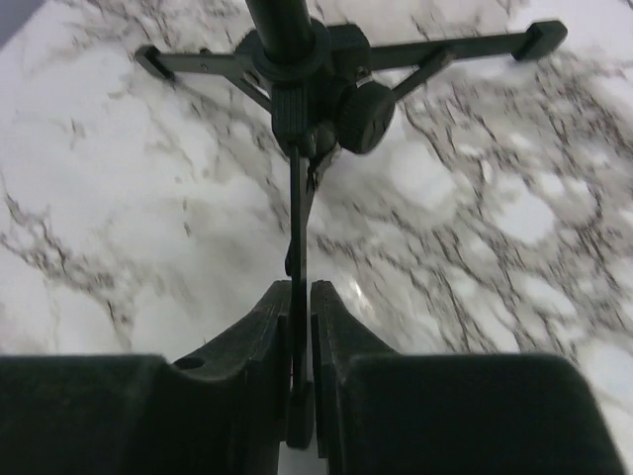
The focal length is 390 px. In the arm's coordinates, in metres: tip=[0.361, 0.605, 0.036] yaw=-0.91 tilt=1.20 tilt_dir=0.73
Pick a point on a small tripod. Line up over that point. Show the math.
Small tripod: pixel (309, 64)
Spot straight below the gripper: (303, 290)
Gap right in the picture ~ 0.014 m
Gap up in the picture ~ 0.050 m
Picture right, in the arm's axes = (cos(yaw), sin(yaw)) = (cos(-0.91), sin(-0.91)) = (0.614, -0.790)
Picture up, in the arm's axes = (-sin(yaw), cos(yaw)) = (0.790, 0.614)
Move = gap right * picture right + gap up * picture up = 0.014 * (0.614, -0.790) + 0.050 * (0.790, 0.614) = (0.048, 0.020) m
New position = tip + move = (0.361, 0.605) + (0.048, 0.020) = (0.409, 0.625) m
Distance to move = sqrt(0.048**2 + 0.020**2) = 0.052 m
Lined up before moving (within 0.02 m)? 0.052 >= 0.02, so no
